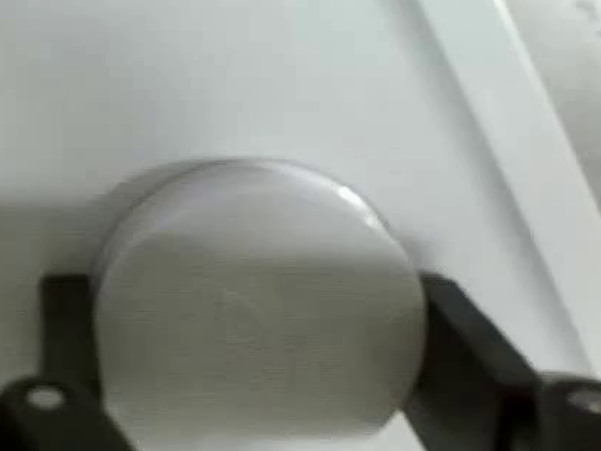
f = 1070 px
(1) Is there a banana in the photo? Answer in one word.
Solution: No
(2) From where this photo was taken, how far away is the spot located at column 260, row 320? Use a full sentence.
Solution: The spot located at column 260, row 320 lies at roughly 16.2 cm from the camera.
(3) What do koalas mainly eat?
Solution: Koalas mainly eat eucalyptus leaves.
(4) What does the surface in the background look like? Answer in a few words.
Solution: A plain, pale, smooth surface
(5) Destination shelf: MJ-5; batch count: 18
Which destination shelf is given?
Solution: The destination shelf is MJ-5.
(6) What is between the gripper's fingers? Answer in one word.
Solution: Lid
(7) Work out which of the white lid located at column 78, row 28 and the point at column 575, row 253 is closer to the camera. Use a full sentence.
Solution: Of the point at column 575, row 253 and the white lid located at column 78, row 28, the one nearer the lens is the white lid located at column 78, row 28.
